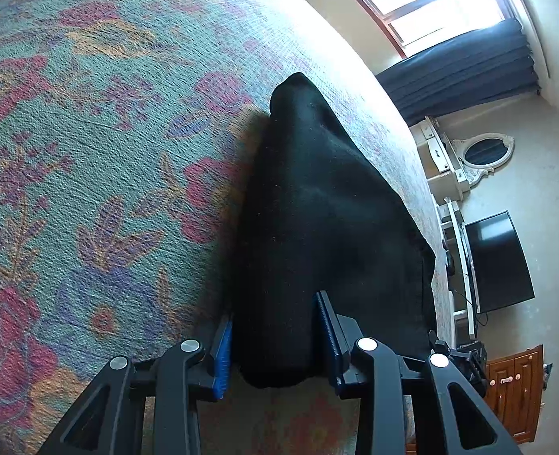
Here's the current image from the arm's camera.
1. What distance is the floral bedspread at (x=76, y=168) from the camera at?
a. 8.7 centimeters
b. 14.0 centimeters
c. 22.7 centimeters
a.
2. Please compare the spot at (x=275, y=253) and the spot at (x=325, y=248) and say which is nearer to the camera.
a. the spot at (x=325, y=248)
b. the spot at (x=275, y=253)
b.
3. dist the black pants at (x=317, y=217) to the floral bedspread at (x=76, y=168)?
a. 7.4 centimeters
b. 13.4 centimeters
b.
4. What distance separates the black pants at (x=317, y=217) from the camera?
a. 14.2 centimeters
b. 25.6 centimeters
a.
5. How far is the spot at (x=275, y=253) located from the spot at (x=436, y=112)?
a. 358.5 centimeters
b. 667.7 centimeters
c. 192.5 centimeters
a.
